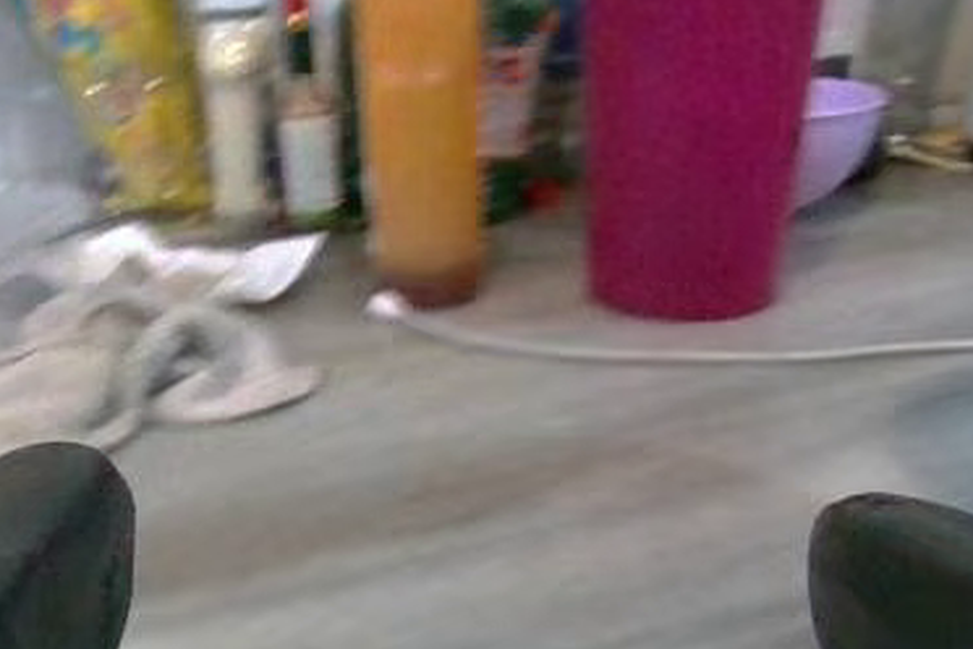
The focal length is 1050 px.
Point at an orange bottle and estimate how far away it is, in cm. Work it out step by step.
Position in the image: (417, 98)
Edge pixels: (358, 102), (478, 99)
Apparent span = √((478 − 358)² + (102 − 99)²) = 120 px
True span ≈ 5.1 cm
Distance = focal length × true span / apparent span = 1050 × 5.1 / 120 = 44.6 cm
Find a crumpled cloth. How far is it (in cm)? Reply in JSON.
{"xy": [77, 372], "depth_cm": 36.3}
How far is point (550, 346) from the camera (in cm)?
41.8
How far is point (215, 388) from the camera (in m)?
0.38
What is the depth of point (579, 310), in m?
0.46
